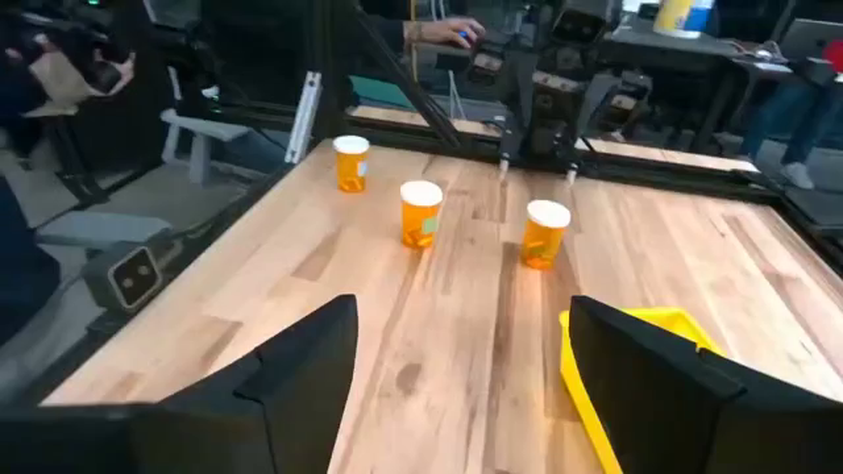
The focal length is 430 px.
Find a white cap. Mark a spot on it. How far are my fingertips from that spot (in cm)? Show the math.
Where the fingertips would meet: at (470, 311), depth ≈ 10.9 cm
White cap: at (548, 212), depth ≈ 45.9 cm
Forward = object depth − fingertip depth = 45.9 − 10.9 = 35.0 cm
Right of the fingertips ≈ 11.8 cm
Down from the fingertips ≈ -4.7 cm
Distance = √(forward² + right² + down²) = √(35.0² + 11.8² + (-4.7)²) = 37.2 cm
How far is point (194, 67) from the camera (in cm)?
72.8
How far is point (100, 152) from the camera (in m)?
1.83
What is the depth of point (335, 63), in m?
0.67
